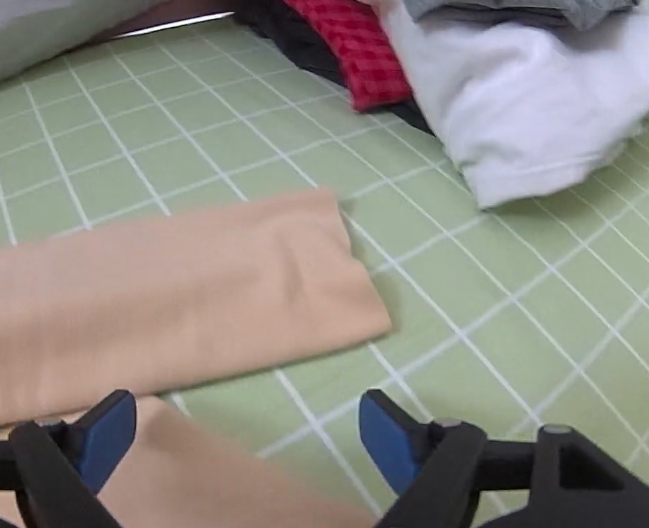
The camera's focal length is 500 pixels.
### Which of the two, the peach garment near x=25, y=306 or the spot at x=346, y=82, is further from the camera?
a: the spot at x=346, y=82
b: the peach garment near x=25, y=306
a

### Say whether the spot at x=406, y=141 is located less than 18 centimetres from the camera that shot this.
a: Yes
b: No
b

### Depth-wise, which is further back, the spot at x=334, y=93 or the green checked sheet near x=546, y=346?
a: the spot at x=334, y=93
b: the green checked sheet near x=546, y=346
a

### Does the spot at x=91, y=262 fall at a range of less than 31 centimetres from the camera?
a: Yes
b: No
a

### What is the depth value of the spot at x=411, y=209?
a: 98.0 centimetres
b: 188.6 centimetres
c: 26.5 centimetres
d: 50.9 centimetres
c

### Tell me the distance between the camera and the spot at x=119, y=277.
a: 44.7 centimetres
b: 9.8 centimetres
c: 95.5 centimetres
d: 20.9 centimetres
d

